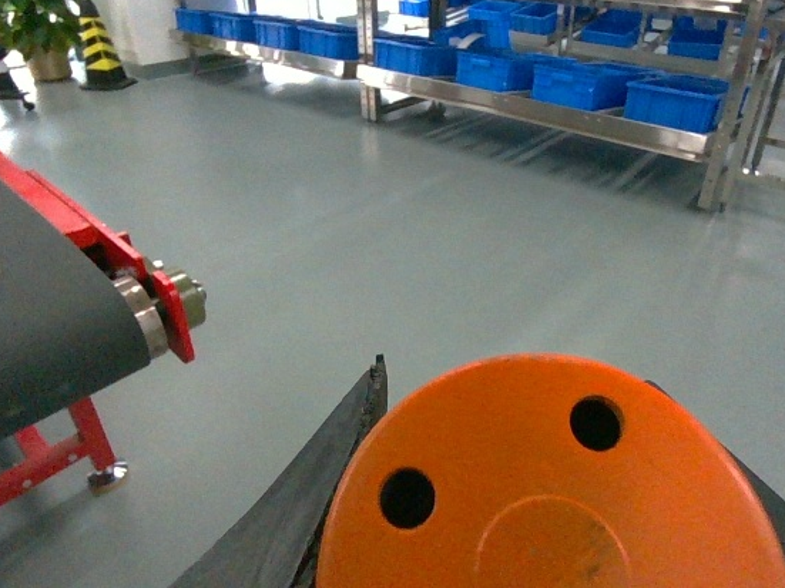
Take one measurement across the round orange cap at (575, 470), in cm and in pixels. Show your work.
Physical span ≈ 4.9 cm
Endpoints: (345, 470), (741, 470)
Span in the image = 741 - 345 = 396 px
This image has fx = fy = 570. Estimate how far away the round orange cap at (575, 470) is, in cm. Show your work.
Depth = focal length × physical span / span in the image = 570 × 4.9 / 396 = 7.1 cm
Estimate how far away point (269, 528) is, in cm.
6.3
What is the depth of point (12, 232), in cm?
59.1
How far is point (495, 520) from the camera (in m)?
0.068
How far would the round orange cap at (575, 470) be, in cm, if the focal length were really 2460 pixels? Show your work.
Depth = focal length × physical span / span in the image = 2460 × 4.9 / 396 = 30.4 cm
